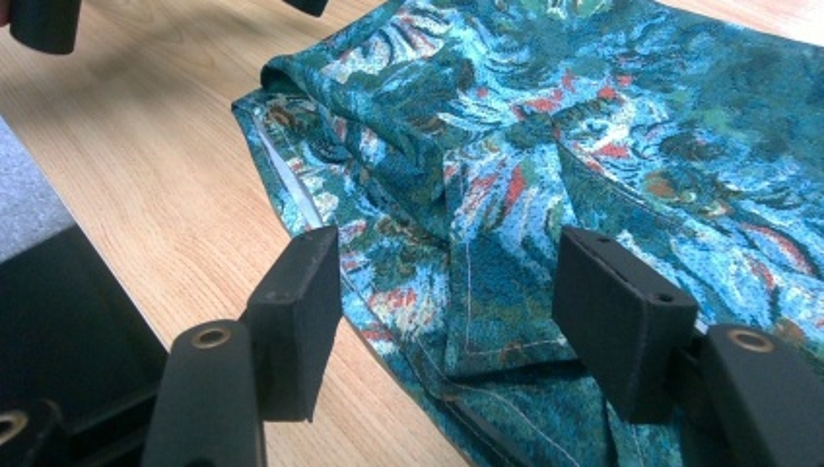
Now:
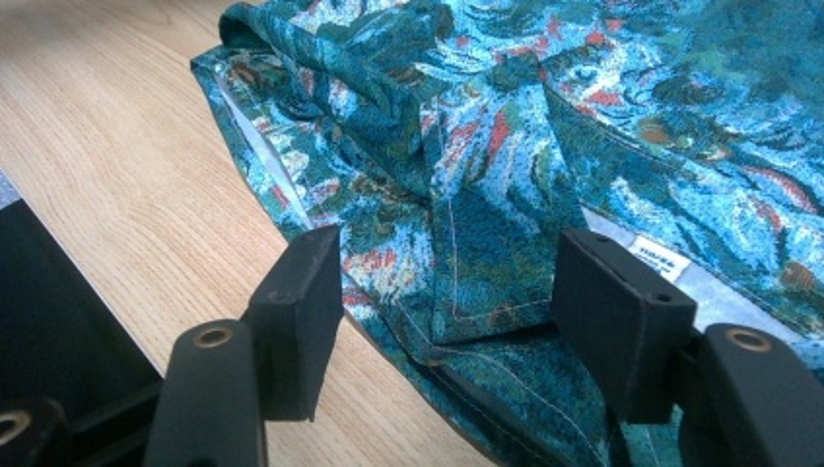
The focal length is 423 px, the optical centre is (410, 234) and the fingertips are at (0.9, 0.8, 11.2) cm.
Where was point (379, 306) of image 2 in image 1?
[400, 342]
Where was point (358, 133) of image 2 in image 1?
[386, 179]
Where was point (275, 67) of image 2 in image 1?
[309, 111]
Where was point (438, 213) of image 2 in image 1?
[456, 255]
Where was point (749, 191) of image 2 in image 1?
[744, 250]
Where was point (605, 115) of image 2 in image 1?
[614, 168]
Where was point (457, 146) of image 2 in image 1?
[476, 195]
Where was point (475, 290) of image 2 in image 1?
[487, 328]
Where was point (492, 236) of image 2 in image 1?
[506, 280]
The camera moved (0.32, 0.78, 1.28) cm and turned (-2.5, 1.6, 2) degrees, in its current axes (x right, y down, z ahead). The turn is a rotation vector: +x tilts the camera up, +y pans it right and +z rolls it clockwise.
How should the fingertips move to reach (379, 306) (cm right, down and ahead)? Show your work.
Match in image 1: (400, 342)
Lens distortion: small
With the camera's turn undone = (400, 342) rotated by (2.5, -1.6, -2) degrees = (392, 323)
Shift in y = 323 - 306 = 17 px
Pixels from centre = 323 - 234 = 89 px
Depth = (focal length * move down - pixels from centre * move ahead) / shift = (423 * 0.78 - 89 * 1.28) / 17 = (329.94 - 113.92) / 17 = 216.02 / 17 = 12.7 cm
Right of the camera = (x - centre x) * depth / focal length = (379 - 410) * 12.7 / 423 = -0.9 cm
Down from the camera = (y - centre y) * depth / focal length = (306 - 234) * 12.7 / 423 = 2.2 cm
Offset = (right, down, depth) - fingertips = (-0.9, 2.2, 12.7) - (0.9, 0.8, 11.2) = (-1.8, 1.4, 1.5) cm
Is that point where the fingertips would close? maybe
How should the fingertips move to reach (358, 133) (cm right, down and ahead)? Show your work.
Match in image 1: (386, 179)
Lens distortion: small
With the camera's turn undone = (386, 179) rotated by (2.5, -1.6, -2) degrees = (372, 161)
Shift in y = 161 - 133 = 28 px
Pixels from centre = 161 - 234 = -73 px
Depth = (focal length * move down - pixels from centre * move ahead) / shift = (423 * 0.78 - (-73) * 1.28) / 28 = (329.94 - (-93.44)) / 28 = 423.38 / 28 = 15.1 cm
Right of the camera = (x - centre x) * depth / focal length = (358 - 410) * 15.1 / 423 = -1.9 cm
Down from the camera = (y - centre y) * depth / focal length = (133 - 234) * 15.1 / 423 = -3.6 cm
Offset = (right, down, depth) - fingertips = (-1.9, -3.6, 15.1) - (0.9, 0.8, 11.2) = (-2.8, -4.4, 3.9) cm
Is that point where the fingertips would close? no
